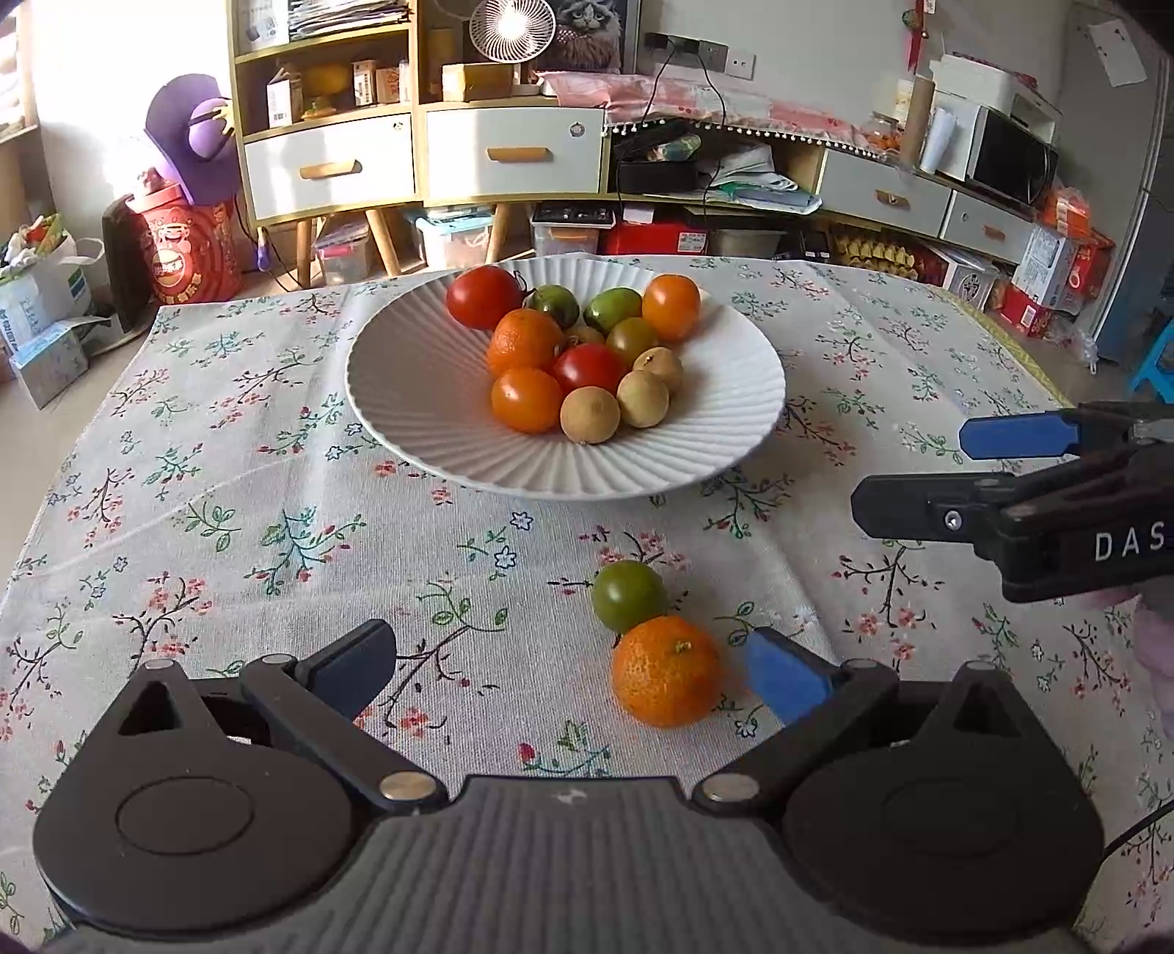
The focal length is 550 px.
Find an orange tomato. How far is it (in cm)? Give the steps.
Pixel: (527, 398)
Edges: (491, 400), (561, 400)
Apparent size = 561 - 491 = 70 px
Real size ~ 2.8 cm
Depth = focal length * real size / apparent size = 550 * 2.8 / 70 = 22.0 cm
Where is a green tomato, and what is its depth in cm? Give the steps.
Pixel: (629, 594)
Edges: (594, 609), (660, 578)
Apparent size = sqrt((660 - 594)**2 + (609 - 578)**2) = 73 px
Real size ~ 2.2 cm
Depth = focal length * real size / apparent size = 550 * 2.2 / 73 = 16.6 cm
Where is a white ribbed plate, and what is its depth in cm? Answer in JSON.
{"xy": [417, 379], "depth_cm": 21.5}
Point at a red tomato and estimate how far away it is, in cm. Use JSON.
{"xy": [486, 293], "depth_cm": 22.9}
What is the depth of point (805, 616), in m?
0.168
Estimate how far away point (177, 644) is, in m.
0.148
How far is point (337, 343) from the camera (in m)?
0.273
